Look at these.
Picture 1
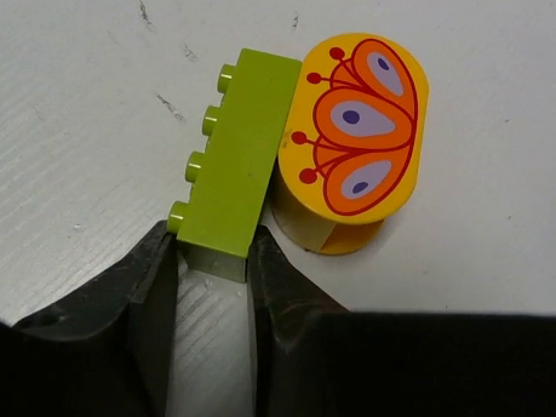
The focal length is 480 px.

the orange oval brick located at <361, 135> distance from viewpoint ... 135 millimeters
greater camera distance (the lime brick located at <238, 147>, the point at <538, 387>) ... The lime brick located at <238, 147>
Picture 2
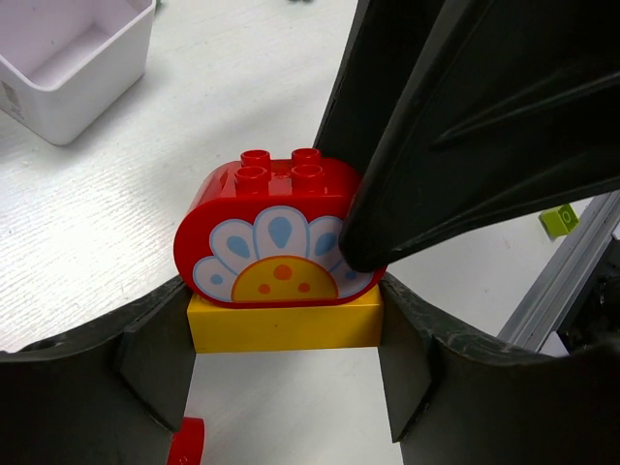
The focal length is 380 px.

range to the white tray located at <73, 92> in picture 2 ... 209 millimeters
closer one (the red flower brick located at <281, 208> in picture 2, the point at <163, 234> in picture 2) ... The red flower brick located at <281, 208> in picture 2
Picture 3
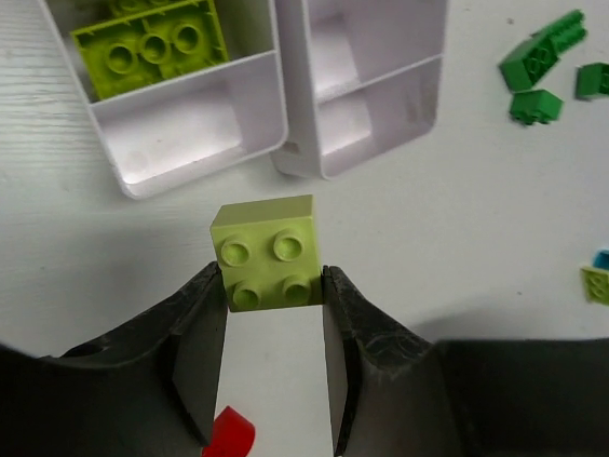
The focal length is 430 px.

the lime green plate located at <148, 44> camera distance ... 194 millimeters
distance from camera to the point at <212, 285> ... 119 millimeters
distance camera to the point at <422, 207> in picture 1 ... 170 millimeters
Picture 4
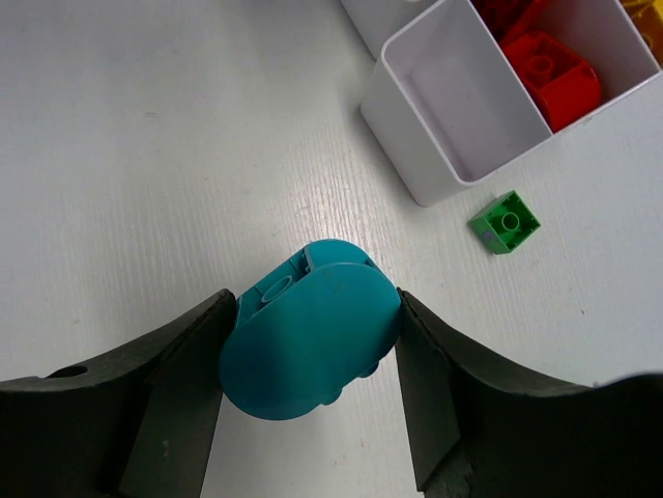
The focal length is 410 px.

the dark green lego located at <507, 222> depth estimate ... 290 millimeters
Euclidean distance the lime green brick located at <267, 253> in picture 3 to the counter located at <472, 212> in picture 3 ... 335 millimeters
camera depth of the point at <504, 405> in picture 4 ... 58 millimeters
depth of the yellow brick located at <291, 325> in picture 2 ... 123 millimeters
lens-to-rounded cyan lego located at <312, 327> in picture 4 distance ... 124 millimeters
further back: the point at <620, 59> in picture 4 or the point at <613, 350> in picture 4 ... The point at <613, 350> in picture 4
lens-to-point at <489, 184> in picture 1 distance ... 178 millimeters
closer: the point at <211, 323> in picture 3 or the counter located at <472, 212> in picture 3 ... The point at <211, 323> in picture 3
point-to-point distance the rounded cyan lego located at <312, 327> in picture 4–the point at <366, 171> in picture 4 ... 189 millimeters
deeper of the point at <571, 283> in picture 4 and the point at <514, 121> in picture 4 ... The point at <571, 283> in picture 4
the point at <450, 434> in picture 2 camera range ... 71 millimeters
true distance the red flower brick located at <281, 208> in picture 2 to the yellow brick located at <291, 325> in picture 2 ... 41 millimeters
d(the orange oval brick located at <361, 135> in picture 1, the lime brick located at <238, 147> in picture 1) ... 35 millimeters
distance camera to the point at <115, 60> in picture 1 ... 169 millimeters
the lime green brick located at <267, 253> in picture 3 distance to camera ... 130 millimeters
